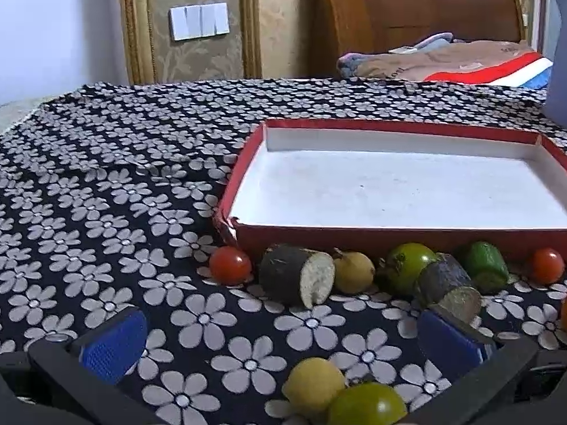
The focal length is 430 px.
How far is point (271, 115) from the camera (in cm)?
58.4
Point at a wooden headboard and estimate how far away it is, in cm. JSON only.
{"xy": [380, 1], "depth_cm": 139.7}
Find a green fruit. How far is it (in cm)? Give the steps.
Location: (408, 260)
Endpoints: (391, 286), (421, 244)
Size in pixels = √((421 - 391)² + (286 - 244)²) = 52 px
Real size ≈ 3.2 cm
Depth = focal length × real size / size in pixels = 430 × 3.2 / 52 = 26.5 cm
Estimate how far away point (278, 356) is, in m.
0.215
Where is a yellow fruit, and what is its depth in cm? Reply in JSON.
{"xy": [314, 382], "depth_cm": 18.1}
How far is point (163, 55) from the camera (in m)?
1.036
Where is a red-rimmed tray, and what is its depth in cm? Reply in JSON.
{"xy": [311, 182], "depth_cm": 39.1}
